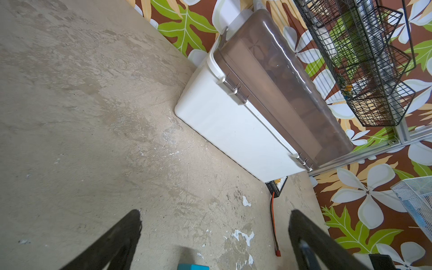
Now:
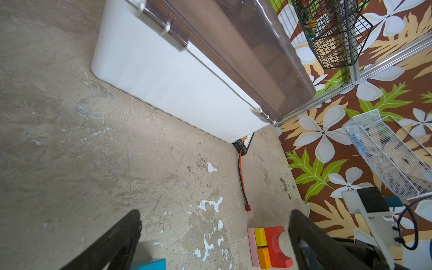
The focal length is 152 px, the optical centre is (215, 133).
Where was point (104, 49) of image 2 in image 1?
[188, 99]
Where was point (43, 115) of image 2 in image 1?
[146, 136]
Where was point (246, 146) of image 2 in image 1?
[279, 189]
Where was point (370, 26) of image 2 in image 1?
[412, 92]
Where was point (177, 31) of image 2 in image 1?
[241, 93]
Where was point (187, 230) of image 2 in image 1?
[222, 253]
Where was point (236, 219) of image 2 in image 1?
[266, 260]
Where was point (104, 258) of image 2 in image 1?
on the gripper
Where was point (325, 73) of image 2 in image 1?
[367, 129]
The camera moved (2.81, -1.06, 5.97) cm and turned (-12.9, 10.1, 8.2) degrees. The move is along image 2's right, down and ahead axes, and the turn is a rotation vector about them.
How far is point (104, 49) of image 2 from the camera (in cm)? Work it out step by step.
In image 1: (188, 99)
Lens distortion: small, but non-square pixels can throw off triangulation
Depth ≈ 18.1 cm
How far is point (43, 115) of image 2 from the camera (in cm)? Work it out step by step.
In image 1: (146, 136)
Lens distortion: small
Without the rotation = (146, 136) rotated by (12.9, -10.1, -8.2) degrees = (108, 113)
Disparity in x = 108 - 43 = 65 px
Pixels from centre = 108 - 215 = -107 px
Depth = (focal length * move right - pixels from centre * move ahead) / disparity = (152 * 2.81 - (-107) * 5.97) / 65 = (427.12 - (-638.79)) / 65 = 1065.91 / 65 = 16.4 cm
